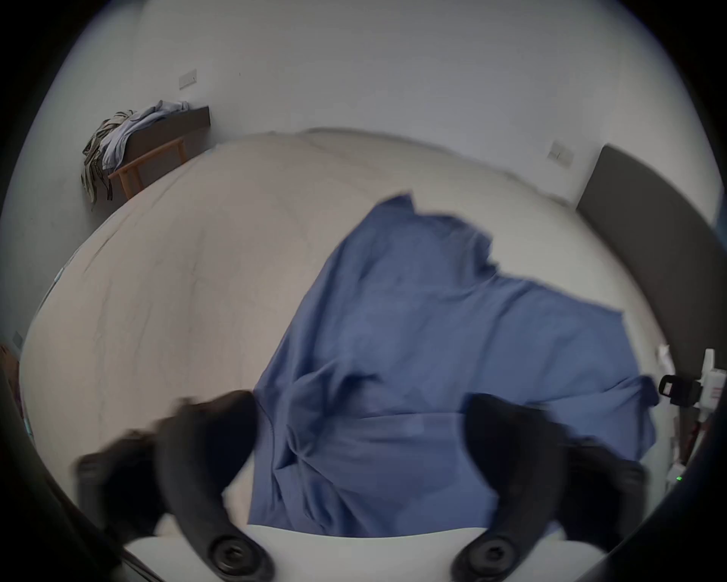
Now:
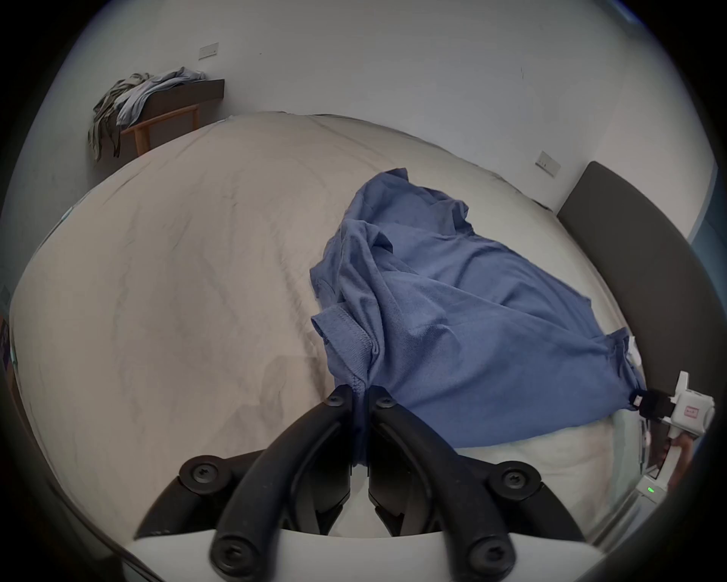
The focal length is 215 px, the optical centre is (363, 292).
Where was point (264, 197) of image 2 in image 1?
[234, 268]
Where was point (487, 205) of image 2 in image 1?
[507, 219]
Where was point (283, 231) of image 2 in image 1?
[252, 324]
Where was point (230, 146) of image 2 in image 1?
[209, 188]
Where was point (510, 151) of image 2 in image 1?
[520, 145]
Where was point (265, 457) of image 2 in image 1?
on the gripper
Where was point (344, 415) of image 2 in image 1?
on the gripper
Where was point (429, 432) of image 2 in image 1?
on the gripper
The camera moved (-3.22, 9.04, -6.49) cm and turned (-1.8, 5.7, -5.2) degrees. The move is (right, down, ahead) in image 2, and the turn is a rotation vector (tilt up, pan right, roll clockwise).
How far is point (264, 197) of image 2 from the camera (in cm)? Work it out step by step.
In image 1: (234, 268)
Lens distortion: too large to triangulate
Estimated depth ~ 28.6 cm
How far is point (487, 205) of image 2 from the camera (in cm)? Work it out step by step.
In image 1: (507, 219)
Lens distortion: too large to triangulate
Estimated depth ~ 51.3 cm
